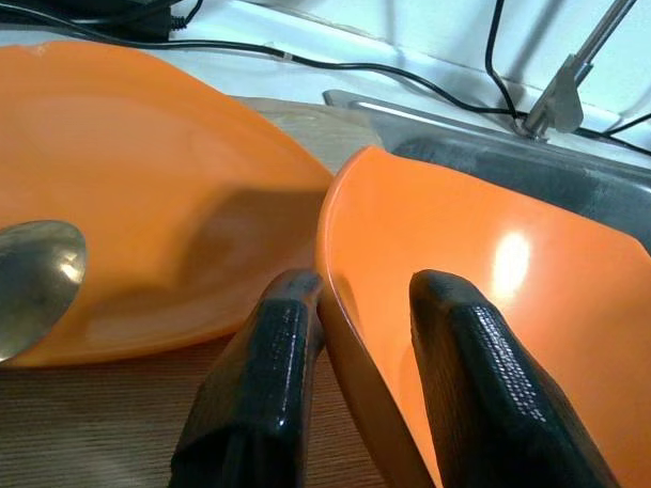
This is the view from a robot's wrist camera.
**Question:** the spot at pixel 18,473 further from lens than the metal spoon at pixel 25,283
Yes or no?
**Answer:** No

